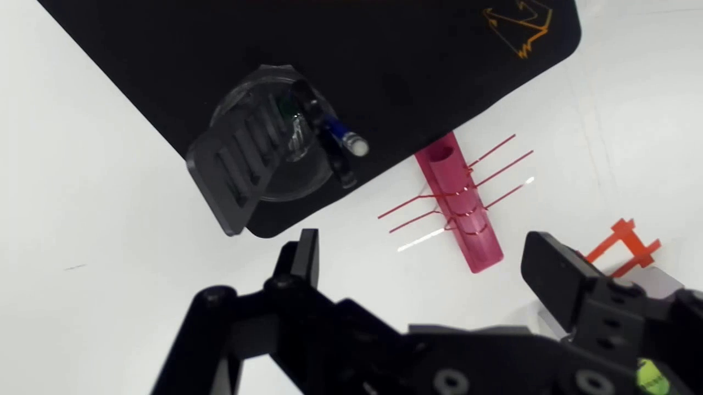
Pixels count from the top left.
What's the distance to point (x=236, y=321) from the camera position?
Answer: Approximately 103 mm.
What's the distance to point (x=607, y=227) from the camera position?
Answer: Approximately 506 mm.
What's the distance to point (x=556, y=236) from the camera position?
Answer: Approximately 498 mm.
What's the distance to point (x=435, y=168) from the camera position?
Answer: Approximately 398 mm.
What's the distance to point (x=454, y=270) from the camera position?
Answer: Approximately 495 mm.
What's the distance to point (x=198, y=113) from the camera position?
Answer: Approximately 352 mm.
